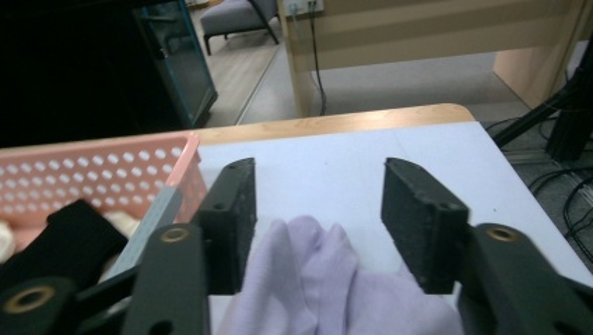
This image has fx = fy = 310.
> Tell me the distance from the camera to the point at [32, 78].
about 1156 mm
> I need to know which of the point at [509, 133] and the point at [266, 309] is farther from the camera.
the point at [509, 133]
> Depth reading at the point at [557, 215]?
about 1002 mm
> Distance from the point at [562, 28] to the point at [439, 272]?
about 1693 mm
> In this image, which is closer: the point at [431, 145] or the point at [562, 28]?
the point at [431, 145]
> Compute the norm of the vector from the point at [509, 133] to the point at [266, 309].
about 1301 mm
